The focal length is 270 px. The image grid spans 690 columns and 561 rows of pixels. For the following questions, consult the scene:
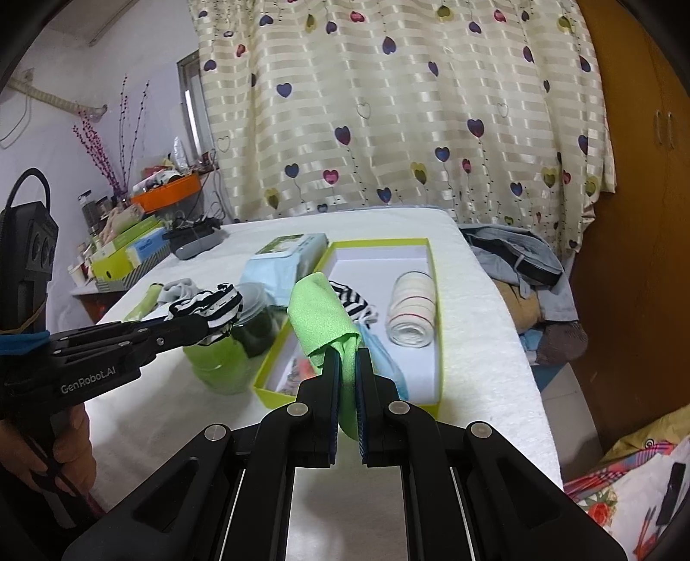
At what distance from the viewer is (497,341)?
0.236m

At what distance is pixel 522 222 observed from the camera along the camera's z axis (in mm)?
733

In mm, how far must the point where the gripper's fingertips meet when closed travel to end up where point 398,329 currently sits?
120

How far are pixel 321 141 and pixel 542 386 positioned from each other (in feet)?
3.624

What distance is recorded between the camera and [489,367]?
21.3cm

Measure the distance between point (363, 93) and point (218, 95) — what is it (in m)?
0.442

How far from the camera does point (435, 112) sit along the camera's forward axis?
0.606 meters

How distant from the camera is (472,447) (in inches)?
2.30

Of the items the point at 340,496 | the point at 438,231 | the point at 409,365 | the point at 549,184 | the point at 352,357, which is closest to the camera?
the point at 352,357

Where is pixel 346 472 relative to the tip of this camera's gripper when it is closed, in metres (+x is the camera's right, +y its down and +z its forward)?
(0.002, 0.098, 0.032)

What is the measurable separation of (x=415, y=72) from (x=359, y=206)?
486 mm

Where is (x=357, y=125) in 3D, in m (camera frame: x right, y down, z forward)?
(0.043, -0.469, 0.659)

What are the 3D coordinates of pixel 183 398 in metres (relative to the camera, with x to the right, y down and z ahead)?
(-0.174, 0.119, 0.235)

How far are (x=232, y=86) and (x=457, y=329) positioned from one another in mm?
870

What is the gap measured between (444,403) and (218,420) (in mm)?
206

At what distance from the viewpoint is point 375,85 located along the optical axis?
1.953 feet

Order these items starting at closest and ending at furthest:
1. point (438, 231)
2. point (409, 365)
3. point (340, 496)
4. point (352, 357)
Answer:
point (352, 357), point (340, 496), point (409, 365), point (438, 231)

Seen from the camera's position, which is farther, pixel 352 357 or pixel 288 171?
pixel 288 171

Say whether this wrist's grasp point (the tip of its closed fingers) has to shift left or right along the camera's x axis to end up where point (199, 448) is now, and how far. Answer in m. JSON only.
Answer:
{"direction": "left", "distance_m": 0.041}

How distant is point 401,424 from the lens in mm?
71

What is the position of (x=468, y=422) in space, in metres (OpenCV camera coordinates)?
(0.099, 0.105, 0.175)

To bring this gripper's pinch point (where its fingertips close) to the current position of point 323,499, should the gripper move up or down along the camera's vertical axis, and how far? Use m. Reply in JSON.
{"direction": "down", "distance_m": 0.112}

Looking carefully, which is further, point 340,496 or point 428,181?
point 428,181

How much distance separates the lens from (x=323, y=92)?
0.650m

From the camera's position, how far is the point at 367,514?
131 millimetres

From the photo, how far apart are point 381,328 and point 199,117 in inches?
43.69
